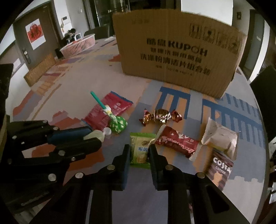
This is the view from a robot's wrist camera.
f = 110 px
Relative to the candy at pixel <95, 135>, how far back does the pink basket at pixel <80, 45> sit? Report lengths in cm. 31.7
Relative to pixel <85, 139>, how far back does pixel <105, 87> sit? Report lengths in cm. 12.2
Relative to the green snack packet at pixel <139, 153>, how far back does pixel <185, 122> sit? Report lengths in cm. 4.6
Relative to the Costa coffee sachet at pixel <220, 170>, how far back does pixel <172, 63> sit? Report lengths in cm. 6.7
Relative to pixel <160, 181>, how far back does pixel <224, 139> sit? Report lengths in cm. 3.9
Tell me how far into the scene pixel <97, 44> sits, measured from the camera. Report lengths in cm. 52.9
